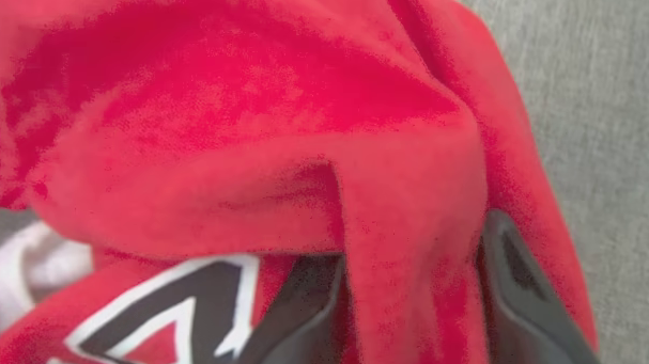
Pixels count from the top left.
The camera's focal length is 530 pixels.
how far is the point at [602, 119] from the point at [620, 205] in real life
Measure in mm.

about 27 millimetres

how far is the point at [607, 14] from the point at [598, 239] in real life
Measure in mm.

about 76 millimetres

How far back from the lens is the point at [620, 205] (mm)?

about 140 millimetres

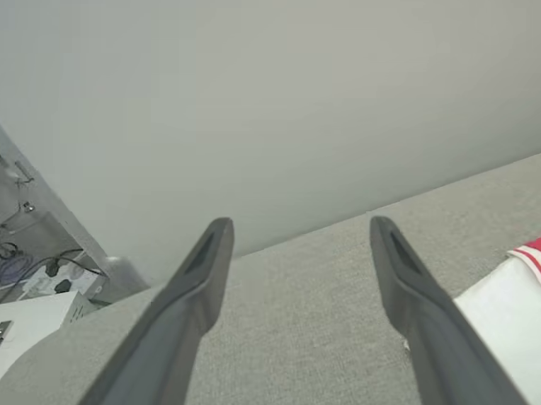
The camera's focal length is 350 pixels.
how far is the white box near [32, 315] from the point at [388, 360] in real life
Measure in mm.

about 699 millimetres

how far is the point at [30, 385] from the point at [144, 349] in real life
Measure in mm.

about 367 millimetres

How far back from the lens is the white box near [32, 315] (mm)?

about 669 millimetres

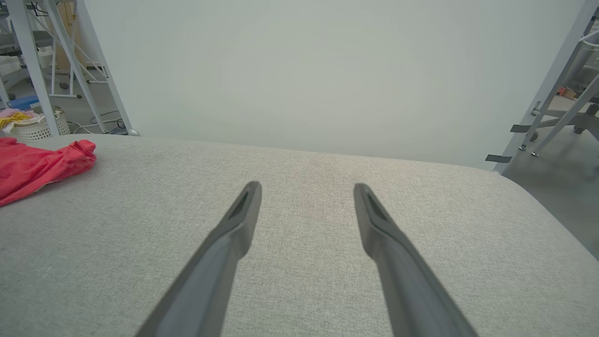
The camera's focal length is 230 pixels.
how far is the point at [208, 168] from the point at [54, 145] in real life
Measure in mm.

about 386 millimetres

how far is the point at [353, 150] from the point at [142, 203] in real life
Measure in mm.

about 547 millimetres

How far back from the lens is the point at [353, 150] (mm)?

about 696 millimetres

